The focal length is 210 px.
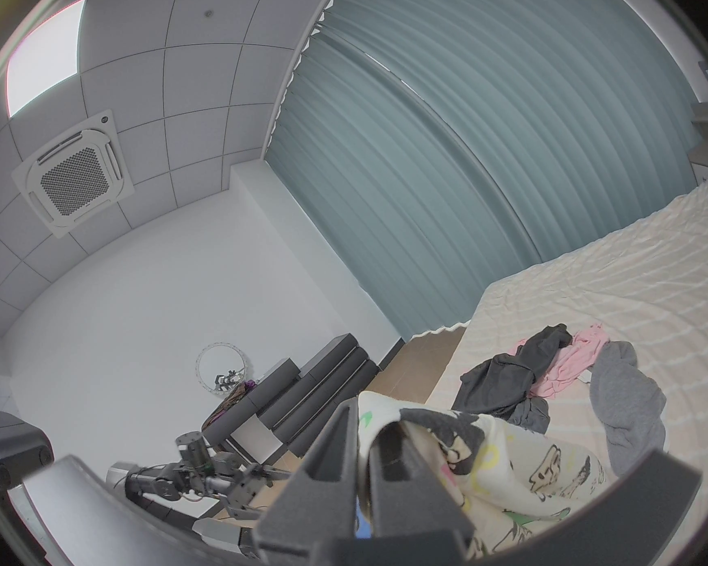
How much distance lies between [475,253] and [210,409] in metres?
2.623

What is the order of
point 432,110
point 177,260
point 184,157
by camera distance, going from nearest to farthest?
point 432,110 → point 184,157 → point 177,260

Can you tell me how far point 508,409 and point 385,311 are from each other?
199.0 centimetres

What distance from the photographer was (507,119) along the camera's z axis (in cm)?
84.4

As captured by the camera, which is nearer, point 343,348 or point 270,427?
point 270,427

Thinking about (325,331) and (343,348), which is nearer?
(343,348)

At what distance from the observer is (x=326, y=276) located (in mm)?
2227

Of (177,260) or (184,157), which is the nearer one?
(184,157)

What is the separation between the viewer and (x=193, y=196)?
2.051 m

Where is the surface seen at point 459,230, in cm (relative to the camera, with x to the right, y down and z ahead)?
(76.4, -38.2, 141.1)

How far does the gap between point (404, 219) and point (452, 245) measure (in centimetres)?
44.0

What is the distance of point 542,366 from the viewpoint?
0.385 m

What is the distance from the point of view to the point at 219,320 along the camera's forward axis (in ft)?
6.153

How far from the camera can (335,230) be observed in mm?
2239

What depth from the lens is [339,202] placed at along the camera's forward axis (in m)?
1.998

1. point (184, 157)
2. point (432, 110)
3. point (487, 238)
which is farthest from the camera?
point (184, 157)

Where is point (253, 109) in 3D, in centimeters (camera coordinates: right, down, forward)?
(-100.7, -175.5, 163.7)

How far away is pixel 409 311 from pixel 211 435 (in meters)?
2.122

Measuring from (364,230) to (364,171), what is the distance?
1.800ft

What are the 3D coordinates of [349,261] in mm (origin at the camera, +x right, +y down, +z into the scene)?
(-45, -235, 2336)

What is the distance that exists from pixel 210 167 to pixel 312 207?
1280 mm

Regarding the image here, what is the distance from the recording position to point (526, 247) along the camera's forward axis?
113.3 centimetres

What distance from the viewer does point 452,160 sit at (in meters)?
1.178
